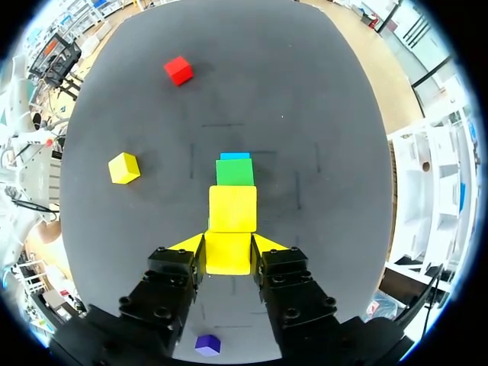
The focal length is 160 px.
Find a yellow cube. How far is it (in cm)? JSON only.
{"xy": [232, 203], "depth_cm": 10.1}
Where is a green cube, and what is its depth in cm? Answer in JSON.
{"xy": [234, 171], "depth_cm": 13.3}
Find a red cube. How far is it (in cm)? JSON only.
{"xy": [178, 69], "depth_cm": 17.7}
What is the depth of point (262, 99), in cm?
19.9
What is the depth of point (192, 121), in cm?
19.7
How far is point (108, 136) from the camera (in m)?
0.199
